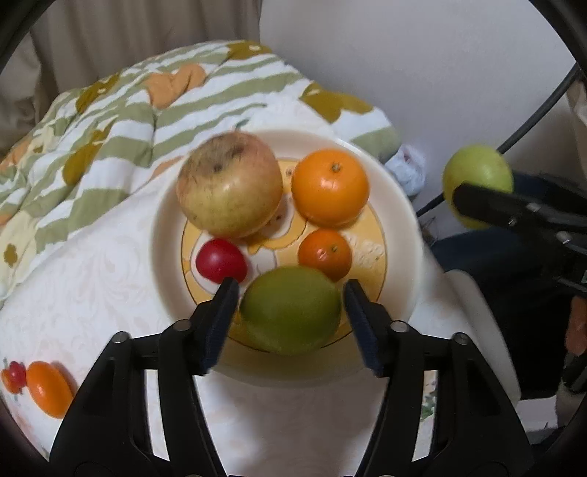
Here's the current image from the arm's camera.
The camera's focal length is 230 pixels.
### Please tell me the depth of pixel (348, 51) as seen from the camera.
Approx. 22.7 inches

### Please tell me the depth of pixel (459, 143) as seen from the camera.
Approx. 17.9 inches

### Please tell me the depth of pixel (382, 130) as seen from the camera.
Approx. 16.1 inches

### Please tell me the depth of pixel (271, 118) as seen from the camera.
Approx. 9.2 inches

### Please tell me the depth of pixel (423, 302) as seen from the camera.
Approx. 6.3 inches

### Please tell me the depth of pixel (110, 175) as seen from the camera.
Approx. 12.7 inches

### Please report the distance between the lens and pixel (204, 277).
Approx. 5.4 inches

### How much is the distance from pixel (459, 143) to pixel (110, 175)?
Approx. 32.3 inches

